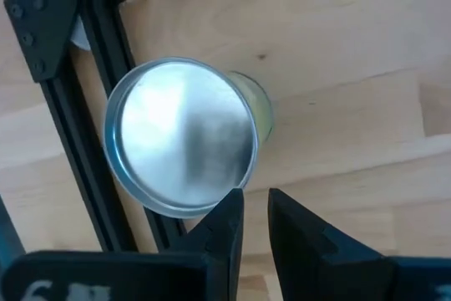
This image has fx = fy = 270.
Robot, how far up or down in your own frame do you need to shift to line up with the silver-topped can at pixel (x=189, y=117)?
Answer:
Up: 3.0 centimetres
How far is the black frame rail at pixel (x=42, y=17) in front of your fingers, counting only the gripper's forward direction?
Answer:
11.3 centimetres
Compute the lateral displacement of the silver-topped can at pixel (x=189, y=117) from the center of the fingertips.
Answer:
Left: 2.7 centimetres
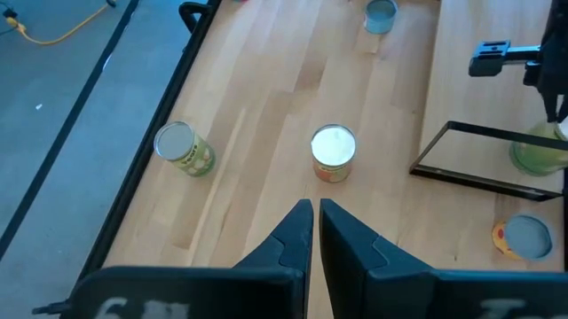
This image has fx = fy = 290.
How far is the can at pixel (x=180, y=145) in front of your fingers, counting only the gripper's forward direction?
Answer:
34.4 centimetres
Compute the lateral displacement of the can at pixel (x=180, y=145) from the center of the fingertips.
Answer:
Left: 18.1 centimetres
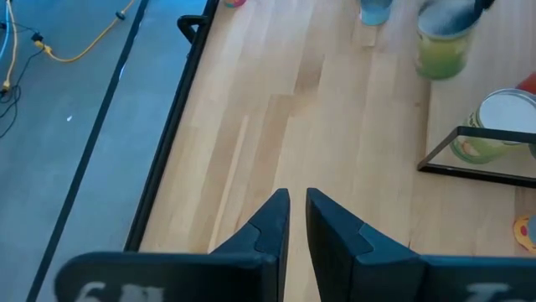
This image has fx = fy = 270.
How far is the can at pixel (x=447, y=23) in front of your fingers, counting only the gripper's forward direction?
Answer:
27.7 centimetres
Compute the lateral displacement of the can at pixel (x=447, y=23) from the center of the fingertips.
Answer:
Right: 21.2 centimetres
